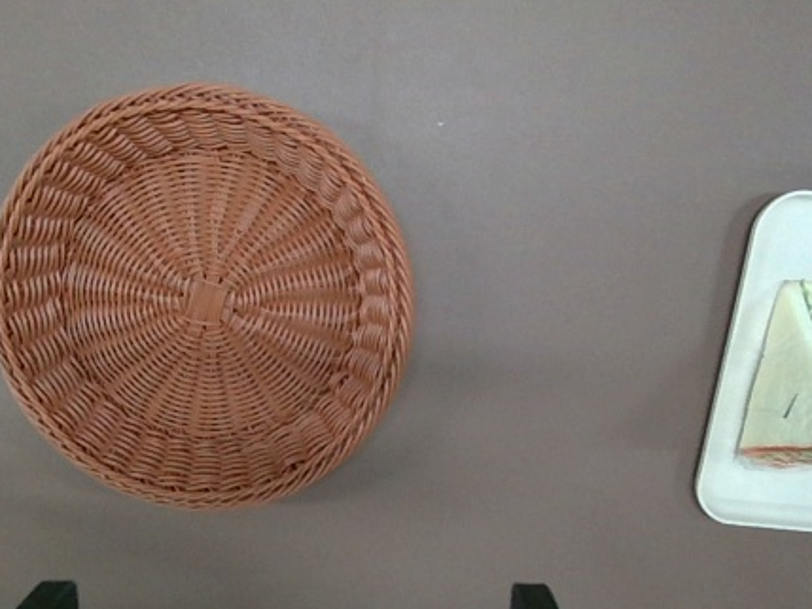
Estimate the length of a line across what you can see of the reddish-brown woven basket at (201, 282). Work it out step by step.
True span ≈ 28.9 cm
Opposite edges: (149, 498), (250, 93)
Span in the image = √((250 - 149)² + (498 - 93)²) = 417 px
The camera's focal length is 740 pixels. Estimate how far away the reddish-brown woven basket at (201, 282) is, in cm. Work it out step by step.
Depth = focal length · true span / span in the image = 740 · 28.9 / 417 = 51.3 cm
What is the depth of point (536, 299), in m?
0.559
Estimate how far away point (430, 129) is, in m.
0.531
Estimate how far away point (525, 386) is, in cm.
57.4
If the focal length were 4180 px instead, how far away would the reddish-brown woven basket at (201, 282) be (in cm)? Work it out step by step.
Depth = focal length · true span / span in the image = 4180 · 28.9 / 417 = 289.7 cm
